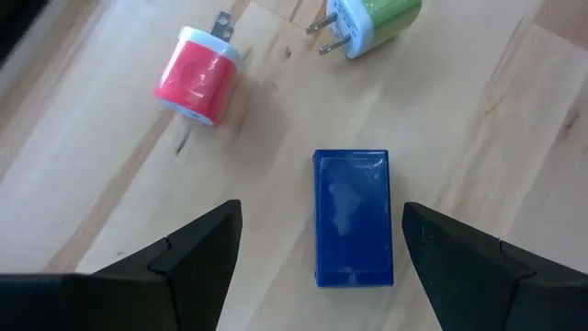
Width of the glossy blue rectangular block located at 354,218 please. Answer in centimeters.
3.2 centimeters.
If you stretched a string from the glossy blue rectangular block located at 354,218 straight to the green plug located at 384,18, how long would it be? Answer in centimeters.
9.1 centimeters.
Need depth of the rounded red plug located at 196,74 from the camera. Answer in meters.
0.125 meters.
